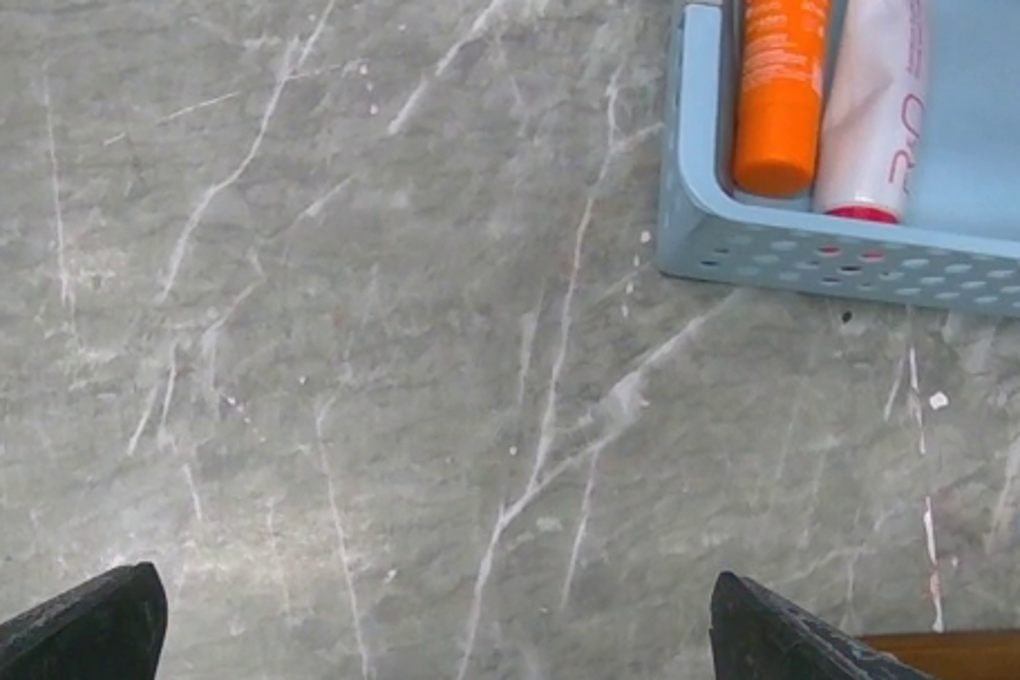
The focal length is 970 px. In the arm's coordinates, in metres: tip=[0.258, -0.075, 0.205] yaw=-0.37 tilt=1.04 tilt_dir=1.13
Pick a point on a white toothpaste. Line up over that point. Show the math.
White toothpaste: at (873, 70)
Where the gripper would land: (393, 609)
Gap right in the image ~ 0.166 m
Gap up in the image ~ 0.192 m
Image right, in the arm's axes = (cos(yaw), sin(yaw)) = (cos(-0.37), sin(-0.37)) = (0.932, -0.362)
Image up, in the arm's axes = (-sin(yaw), cos(yaw)) = (0.362, 0.932)
Move = gap right * image right + gap up * image up = 0.166 * (0.932, -0.362) + 0.192 * (0.362, 0.932) = (0.224, 0.119) m
Goal = tip + move = (0.258, -0.075) + (0.224, 0.119) = (0.482, 0.044) m
Distance to move = sqrt(0.224**2 + 0.119**2) = 0.254 m
Lined up before the move (within 0.02 m)? 0.254 >= 0.02, so no
